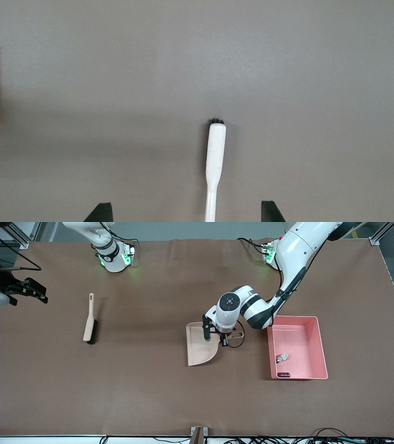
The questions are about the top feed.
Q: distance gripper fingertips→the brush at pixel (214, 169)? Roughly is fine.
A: It's 44 centimeters.
